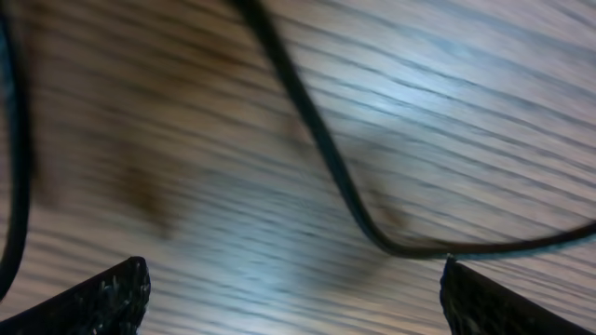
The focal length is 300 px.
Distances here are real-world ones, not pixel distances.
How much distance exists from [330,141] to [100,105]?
7.3cm

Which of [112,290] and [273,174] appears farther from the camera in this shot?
[273,174]

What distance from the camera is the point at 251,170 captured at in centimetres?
10.4

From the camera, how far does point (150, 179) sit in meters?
0.10

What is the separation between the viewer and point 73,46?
8.7 cm

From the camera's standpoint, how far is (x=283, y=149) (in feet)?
0.33

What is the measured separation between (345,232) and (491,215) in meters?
0.06

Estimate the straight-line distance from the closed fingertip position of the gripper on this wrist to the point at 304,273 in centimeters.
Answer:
2.6

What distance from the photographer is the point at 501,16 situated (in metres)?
0.09

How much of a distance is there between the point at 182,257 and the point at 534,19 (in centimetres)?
14.3

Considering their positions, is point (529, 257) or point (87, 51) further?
point (529, 257)

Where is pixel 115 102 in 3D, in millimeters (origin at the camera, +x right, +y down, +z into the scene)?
(-57, -20, 93)

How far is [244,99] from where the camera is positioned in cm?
9.5

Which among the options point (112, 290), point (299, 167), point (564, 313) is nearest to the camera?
point (112, 290)

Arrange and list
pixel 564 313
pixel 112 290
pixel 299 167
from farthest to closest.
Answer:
pixel 564 313 > pixel 299 167 > pixel 112 290

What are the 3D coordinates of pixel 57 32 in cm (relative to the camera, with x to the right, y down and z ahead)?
(-6.9, -3.9, 8.6)

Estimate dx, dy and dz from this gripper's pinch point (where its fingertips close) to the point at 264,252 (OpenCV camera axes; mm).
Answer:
(-12, -1, 20)

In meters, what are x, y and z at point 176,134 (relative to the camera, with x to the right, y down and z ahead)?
(-0.040, -0.011, 0.098)

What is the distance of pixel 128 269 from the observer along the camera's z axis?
84mm

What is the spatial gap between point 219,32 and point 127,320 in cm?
8.6

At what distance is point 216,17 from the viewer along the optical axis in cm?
8.7

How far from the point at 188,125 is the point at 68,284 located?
8.2 cm

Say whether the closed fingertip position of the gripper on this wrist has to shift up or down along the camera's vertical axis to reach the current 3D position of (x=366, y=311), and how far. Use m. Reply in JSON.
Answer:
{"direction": "down", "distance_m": 0.027}

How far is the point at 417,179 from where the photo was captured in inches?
4.26

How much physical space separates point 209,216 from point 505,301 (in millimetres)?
90

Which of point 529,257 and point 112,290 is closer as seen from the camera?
point 112,290

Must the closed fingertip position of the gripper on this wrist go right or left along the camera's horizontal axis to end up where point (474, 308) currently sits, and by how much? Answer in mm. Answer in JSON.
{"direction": "right", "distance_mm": 47}
